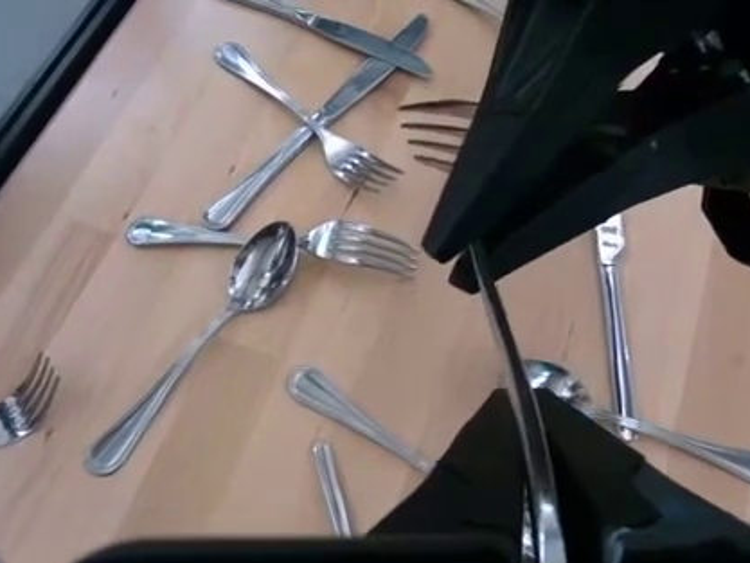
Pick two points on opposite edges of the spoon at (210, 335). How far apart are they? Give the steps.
Actual span ≈ 17.8 cm
Edges: (98, 476), (294, 231)
Span in the image = √((294 - 98)² + (476 - 231)²) = 314 px
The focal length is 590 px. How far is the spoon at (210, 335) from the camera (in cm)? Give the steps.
Depth = focal length × actual span / span in the image = 590 × 17.8 / 314 = 33.4 cm
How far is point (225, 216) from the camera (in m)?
0.386
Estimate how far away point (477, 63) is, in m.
0.442
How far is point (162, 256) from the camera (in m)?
0.378
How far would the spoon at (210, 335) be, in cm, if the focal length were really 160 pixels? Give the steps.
Depth = focal length × actual span / span in the image = 160 × 17.8 / 314 = 9.1 cm
